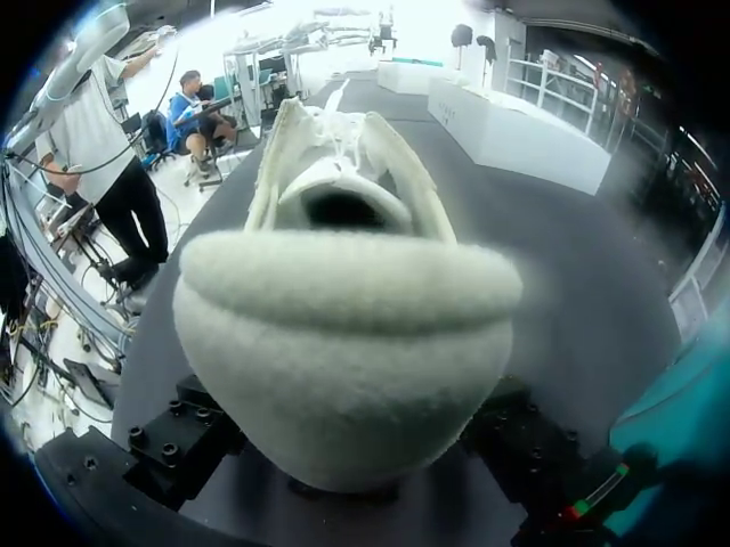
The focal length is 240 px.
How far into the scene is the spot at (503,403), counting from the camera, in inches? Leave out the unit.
2.4
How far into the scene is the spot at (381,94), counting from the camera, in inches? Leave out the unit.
28.4
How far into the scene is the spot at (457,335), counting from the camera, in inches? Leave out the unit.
1.9
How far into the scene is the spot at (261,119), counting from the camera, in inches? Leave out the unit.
71.6
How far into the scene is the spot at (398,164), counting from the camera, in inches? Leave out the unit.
3.5
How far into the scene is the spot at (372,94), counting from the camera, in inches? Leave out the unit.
28.3
